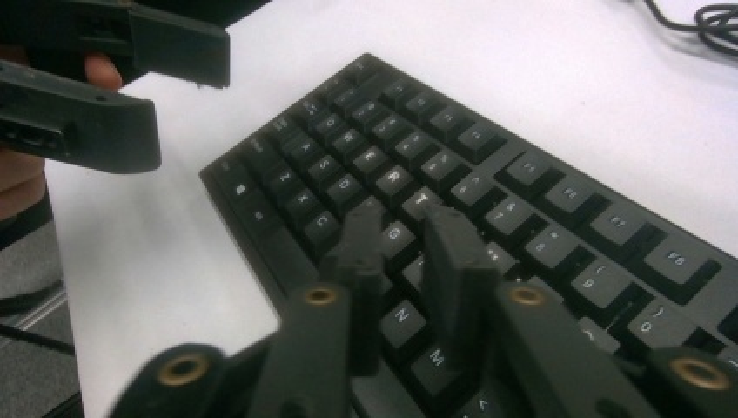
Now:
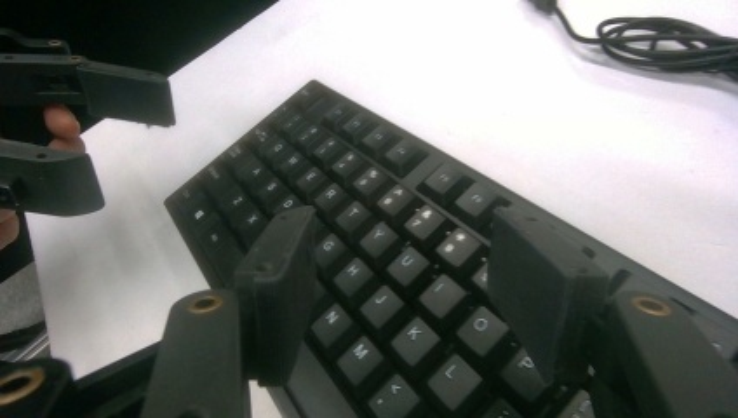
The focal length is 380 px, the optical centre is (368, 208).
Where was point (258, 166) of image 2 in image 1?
[307, 141]
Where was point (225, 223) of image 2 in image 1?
[270, 201]
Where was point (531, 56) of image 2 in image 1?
[612, 43]
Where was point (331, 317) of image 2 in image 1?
[401, 315]
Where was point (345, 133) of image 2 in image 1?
[408, 111]
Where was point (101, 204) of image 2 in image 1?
[157, 164]
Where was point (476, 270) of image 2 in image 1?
[573, 274]
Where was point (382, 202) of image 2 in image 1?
[456, 191]
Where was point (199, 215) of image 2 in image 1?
[240, 189]
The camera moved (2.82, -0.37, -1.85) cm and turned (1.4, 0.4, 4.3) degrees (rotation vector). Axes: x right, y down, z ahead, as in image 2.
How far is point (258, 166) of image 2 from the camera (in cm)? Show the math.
Match in image 1: (307, 141)
Lens distortion: small
Without the rotation = (307, 141) rotated by (-1.4, -0.4, -4.3) degrees = (300, 155)
Parallax in x = 300 − 258 = 42 px
Pixels from centre = 300 − 368 = -68 px
Depth = (focal length × move right − pixels from centre × move ahead) / parallax = (380 × 2.82 − (-68) × (-1.85)) / 42 = (1071.6 − 125.8) / 42 = 945.8 / 42 = 22.5 cm
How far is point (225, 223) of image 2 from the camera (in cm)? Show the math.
Match in image 1: (270, 201)
Lens distortion: small
Without the rotation = (270, 201) rotated by (-1.4, -0.4, -4.3) degrees = (267, 218)
Parallax in x = 267 − 225 = 42 px
Pixels from centre = 267 − 368 = -101 px
Depth = (focal length × move right − pixels from centre × move ahead) / parallax = (380 × 2.82 − (-101) × (-1.85)) / 42 = (1071.6 − 186.85) / 42 = 884.75 / 42 = 21.1 cm
